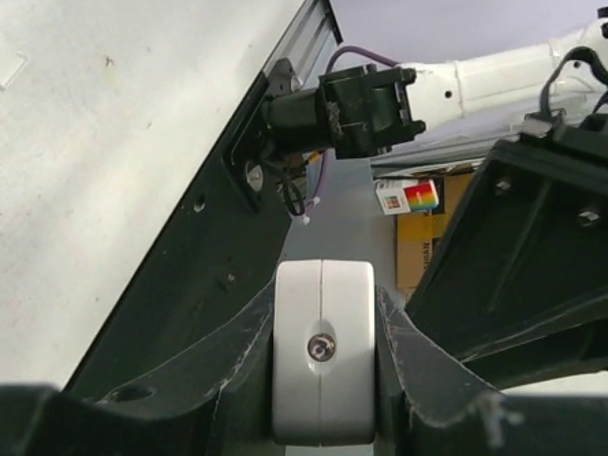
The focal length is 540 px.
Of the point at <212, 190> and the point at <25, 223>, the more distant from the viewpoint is the point at <212, 190>.
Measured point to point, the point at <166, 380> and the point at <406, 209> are 83.9 cm apart.
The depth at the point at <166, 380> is 8.2 cm.
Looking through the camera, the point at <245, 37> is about 54.3 cm away.
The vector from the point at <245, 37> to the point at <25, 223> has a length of 32.4 cm.
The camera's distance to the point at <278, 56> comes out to 60.4 cm.
